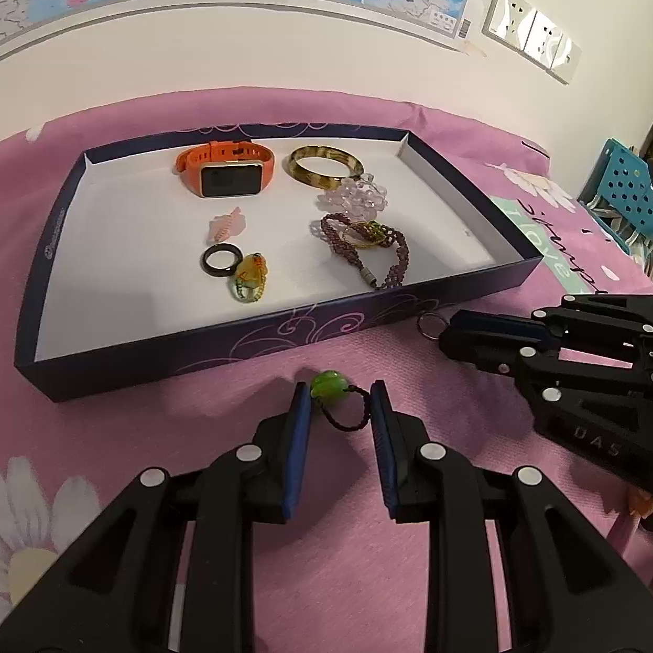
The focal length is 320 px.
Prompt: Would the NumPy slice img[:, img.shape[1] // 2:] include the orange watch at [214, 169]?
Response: no

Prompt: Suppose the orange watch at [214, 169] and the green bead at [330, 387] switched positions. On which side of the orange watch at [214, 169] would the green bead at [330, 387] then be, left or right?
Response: left

